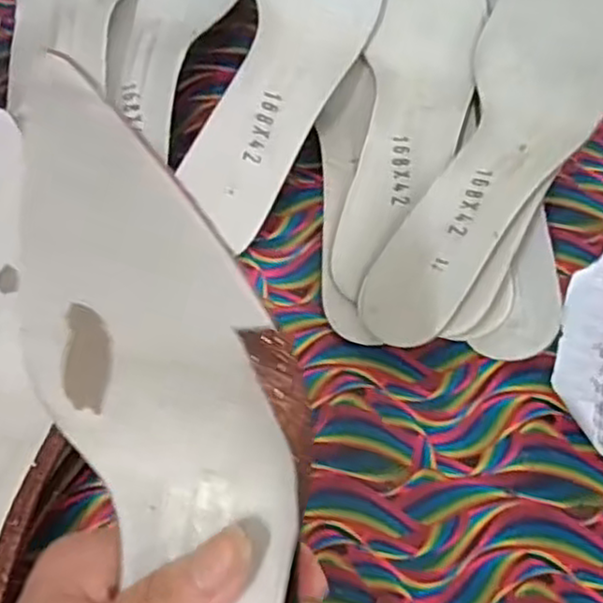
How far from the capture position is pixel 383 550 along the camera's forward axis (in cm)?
33.6

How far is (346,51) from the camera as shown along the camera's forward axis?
16.85 inches

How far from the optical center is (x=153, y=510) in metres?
0.224

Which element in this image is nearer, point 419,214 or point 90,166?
point 90,166

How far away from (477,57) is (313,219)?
135 millimetres

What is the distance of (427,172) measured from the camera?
15.75 inches

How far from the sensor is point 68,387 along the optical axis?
0.216m

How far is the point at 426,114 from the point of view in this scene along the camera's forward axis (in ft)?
1.374

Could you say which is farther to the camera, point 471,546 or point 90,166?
point 471,546

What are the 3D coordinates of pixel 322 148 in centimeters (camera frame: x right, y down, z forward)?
(1.3, -8.7, 41.9)

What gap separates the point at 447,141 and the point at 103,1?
0.724ft

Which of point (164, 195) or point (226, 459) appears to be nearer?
point (164, 195)

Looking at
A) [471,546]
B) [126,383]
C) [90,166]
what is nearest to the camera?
[90,166]

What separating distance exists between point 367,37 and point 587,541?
30.6 centimetres

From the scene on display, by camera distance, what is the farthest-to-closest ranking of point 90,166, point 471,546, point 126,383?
point 471,546 > point 126,383 > point 90,166

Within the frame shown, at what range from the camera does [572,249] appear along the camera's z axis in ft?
1.348

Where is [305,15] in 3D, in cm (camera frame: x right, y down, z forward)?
(0.3, -16.3, 42.6)

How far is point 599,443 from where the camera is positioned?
0.354m

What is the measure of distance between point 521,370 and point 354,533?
12.4 cm

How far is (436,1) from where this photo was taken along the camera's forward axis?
0.430 metres

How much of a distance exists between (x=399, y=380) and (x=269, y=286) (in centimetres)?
8.9

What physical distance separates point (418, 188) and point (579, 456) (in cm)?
16.6

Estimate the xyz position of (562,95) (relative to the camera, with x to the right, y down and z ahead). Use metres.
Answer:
(0.143, -0.112, 0.394)
